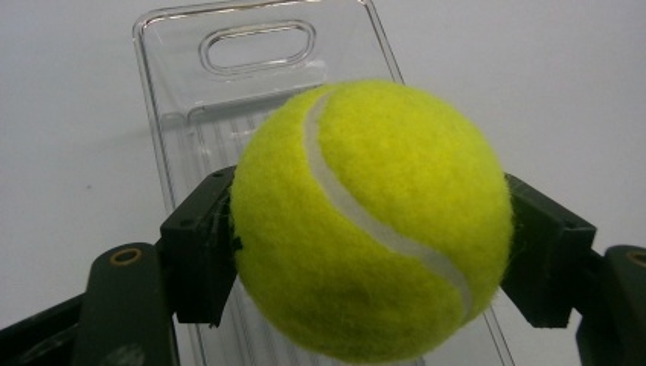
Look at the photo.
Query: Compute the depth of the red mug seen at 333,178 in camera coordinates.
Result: no red mug in this image
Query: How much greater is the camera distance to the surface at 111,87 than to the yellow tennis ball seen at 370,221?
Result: 15.3 centimeters
